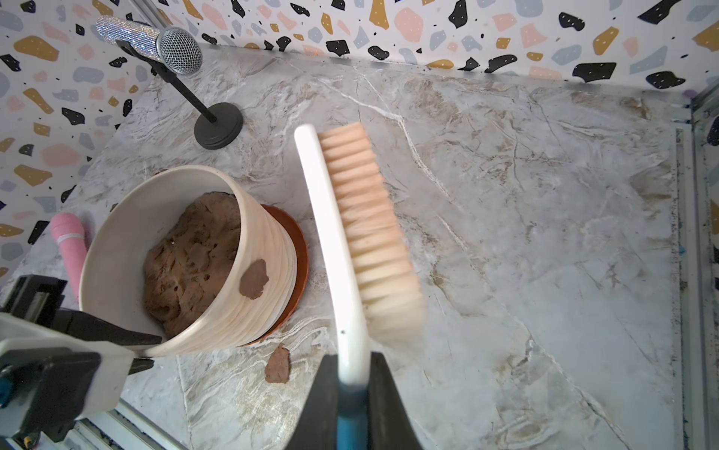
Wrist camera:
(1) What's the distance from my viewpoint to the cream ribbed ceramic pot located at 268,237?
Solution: About 11.7 inches.
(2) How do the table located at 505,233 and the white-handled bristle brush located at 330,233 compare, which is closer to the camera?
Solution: The white-handled bristle brush.
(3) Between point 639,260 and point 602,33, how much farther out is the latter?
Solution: About 2.1 inches.
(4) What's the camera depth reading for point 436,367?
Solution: About 13.1 inches.
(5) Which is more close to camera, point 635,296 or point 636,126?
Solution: Point 635,296.
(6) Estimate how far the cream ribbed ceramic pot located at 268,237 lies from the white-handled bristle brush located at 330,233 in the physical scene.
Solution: About 9.4 inches.
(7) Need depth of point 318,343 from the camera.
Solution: About 14.6 inches.
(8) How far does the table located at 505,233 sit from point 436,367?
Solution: About 8.1 inches.
